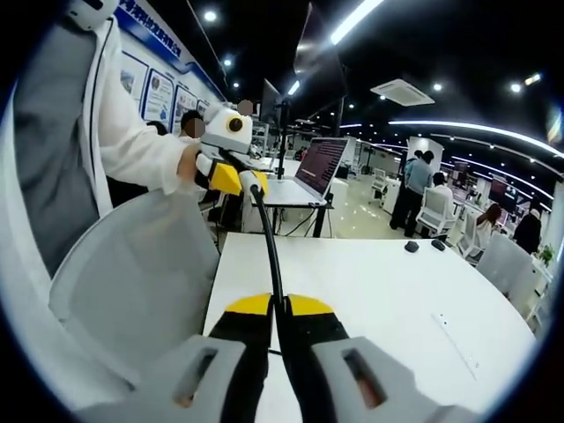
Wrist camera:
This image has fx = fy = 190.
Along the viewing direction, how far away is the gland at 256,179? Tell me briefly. The z-distance from the camera to the gland at 256,179 is 19.7 centimetres.
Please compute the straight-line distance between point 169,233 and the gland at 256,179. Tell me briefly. Between point 169,233 and the gland at 256,179, the distance is 26.8 centimetres.
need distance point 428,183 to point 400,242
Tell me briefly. A straight line from point 428,183 to point 400,242 would be 235.4 centimetres long.
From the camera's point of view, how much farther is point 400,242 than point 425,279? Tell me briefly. Behind point 425,279, at a greater camera distance, sits point 400,242, by 27.6 centimetres.
